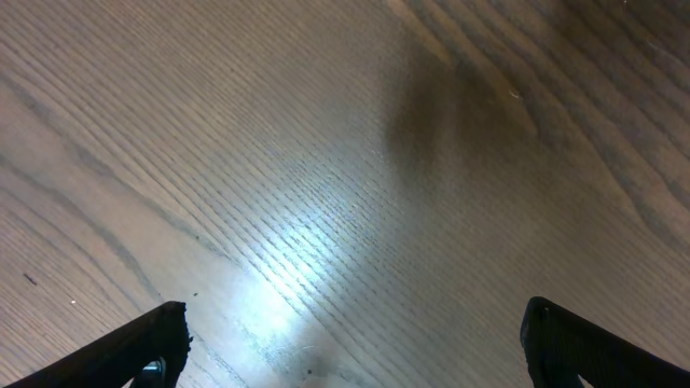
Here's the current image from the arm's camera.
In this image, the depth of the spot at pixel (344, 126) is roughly 21 cm.
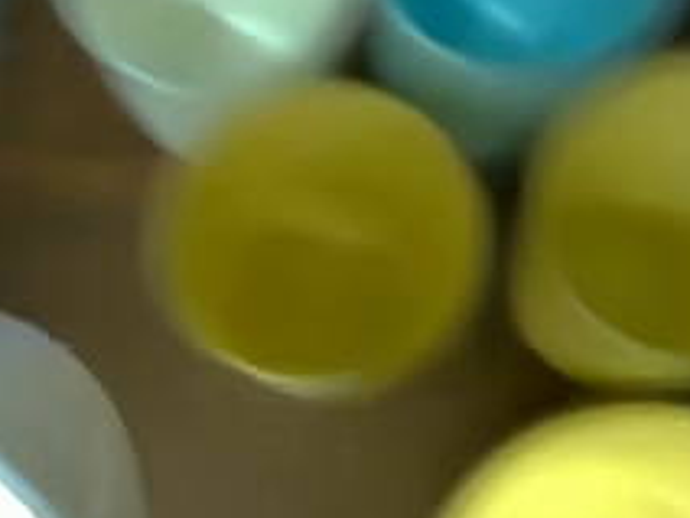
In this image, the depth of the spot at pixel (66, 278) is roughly 34 cm.
